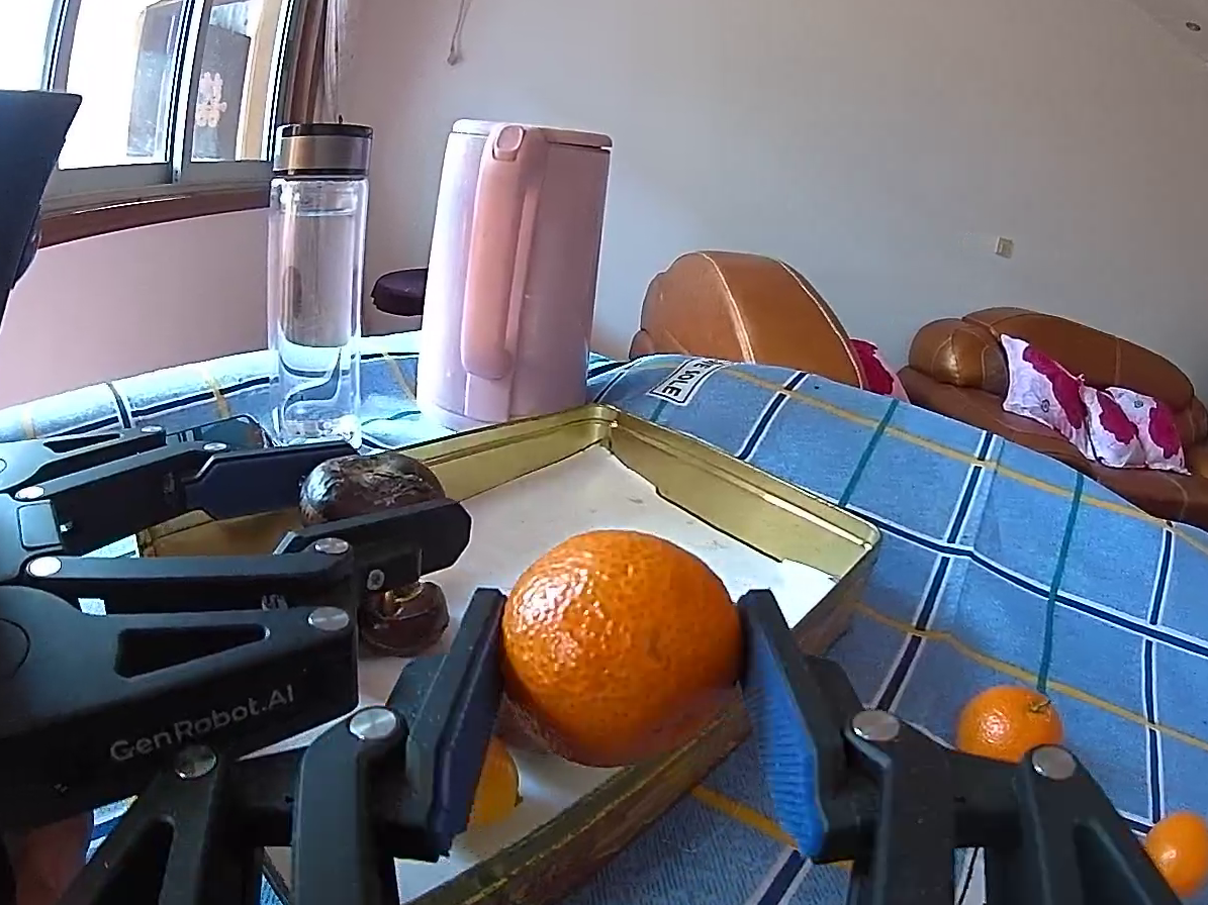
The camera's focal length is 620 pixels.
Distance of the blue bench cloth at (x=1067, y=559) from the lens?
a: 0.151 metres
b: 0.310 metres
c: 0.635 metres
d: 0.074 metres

b

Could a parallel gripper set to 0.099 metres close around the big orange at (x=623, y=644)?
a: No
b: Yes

b

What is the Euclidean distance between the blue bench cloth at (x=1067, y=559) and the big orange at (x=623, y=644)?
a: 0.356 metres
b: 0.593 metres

a

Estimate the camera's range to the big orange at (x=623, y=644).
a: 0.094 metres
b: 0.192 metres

a

